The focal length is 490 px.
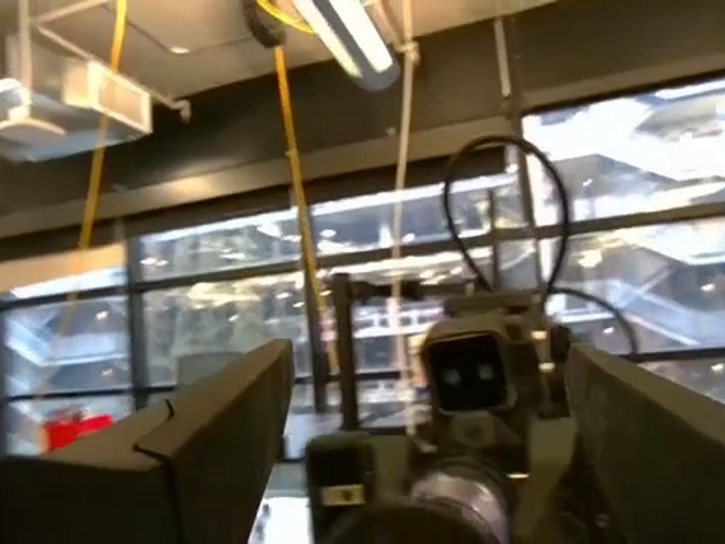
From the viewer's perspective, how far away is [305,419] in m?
2.374

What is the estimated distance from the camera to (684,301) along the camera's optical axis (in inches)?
113.46

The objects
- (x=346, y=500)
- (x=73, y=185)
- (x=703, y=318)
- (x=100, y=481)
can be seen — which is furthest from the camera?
(x=73, y=185)

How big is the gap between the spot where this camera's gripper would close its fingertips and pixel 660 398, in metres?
0.047

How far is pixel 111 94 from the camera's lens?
3.009m

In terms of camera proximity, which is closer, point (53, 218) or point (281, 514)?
point (281, 514)

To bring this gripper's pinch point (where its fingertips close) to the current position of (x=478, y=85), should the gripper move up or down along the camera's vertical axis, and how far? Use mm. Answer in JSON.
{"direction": "up", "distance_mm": 1216}

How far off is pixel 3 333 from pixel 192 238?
2027 mm

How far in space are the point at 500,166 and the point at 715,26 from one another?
1416mm

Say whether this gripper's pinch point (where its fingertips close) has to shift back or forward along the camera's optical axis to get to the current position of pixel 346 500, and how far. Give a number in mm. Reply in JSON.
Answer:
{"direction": "forward", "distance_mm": 145}

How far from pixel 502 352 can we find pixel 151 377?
4.066 m

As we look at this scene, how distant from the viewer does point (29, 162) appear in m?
4.059

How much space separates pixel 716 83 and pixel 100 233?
4.458 metres

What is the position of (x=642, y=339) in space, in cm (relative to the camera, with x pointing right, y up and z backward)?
(174.2, -41.8, -294.9)

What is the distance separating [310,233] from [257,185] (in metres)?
0.494

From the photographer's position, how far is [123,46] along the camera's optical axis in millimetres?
3039

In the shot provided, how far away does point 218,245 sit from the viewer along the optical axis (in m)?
3.751

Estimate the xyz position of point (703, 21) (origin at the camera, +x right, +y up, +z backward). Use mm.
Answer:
(1972, 1448, -2734)

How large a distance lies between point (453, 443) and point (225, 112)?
12.131 feet

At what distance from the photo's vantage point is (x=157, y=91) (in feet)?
11.630

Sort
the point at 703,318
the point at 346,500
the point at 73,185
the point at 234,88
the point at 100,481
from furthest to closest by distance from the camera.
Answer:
1. the point at 73,185
2. the point at 234,88
3. the point at 703,318
4. the point at 346,500
5. the point at 100,481

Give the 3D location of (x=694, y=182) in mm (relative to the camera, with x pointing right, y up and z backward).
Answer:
(2008, 544, -2861)

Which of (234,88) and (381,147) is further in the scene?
(234,88)

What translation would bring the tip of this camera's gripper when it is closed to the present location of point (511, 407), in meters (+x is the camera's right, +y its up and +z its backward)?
(0.067, -0.054, -0.153)

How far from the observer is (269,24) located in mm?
2660

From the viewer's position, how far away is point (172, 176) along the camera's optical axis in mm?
3693

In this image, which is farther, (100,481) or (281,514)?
(281,514)
